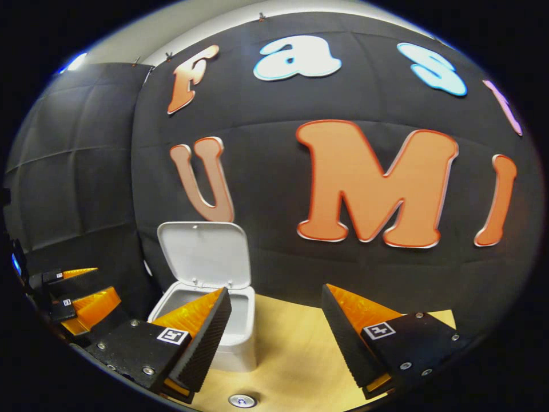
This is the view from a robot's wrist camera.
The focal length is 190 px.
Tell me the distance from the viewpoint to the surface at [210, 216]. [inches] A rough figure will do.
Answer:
21 inches
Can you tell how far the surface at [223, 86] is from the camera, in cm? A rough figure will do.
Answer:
41 centimeters
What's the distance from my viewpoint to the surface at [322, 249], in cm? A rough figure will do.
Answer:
43 centimeters
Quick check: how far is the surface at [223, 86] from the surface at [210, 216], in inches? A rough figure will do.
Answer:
18 inches
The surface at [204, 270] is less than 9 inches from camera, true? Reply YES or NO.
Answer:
NO
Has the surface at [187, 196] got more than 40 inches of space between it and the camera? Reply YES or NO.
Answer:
NO
